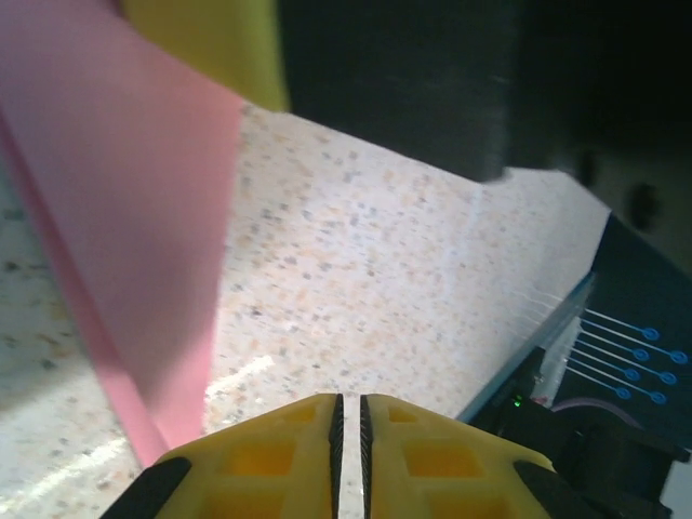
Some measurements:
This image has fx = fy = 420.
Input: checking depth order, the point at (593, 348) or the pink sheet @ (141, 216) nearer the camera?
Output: The nearer one is the pink sheet @ (141, 216).
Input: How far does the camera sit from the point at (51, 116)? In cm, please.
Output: Around 7.2 cm.
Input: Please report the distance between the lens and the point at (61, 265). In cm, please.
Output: Roughly 8.1 cm.
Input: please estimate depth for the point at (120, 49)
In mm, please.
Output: Estimated at 76 mm.
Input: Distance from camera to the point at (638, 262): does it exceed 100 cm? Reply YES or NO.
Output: NO
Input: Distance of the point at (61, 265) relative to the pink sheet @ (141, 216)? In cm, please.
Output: Approximately 1.8 cm.
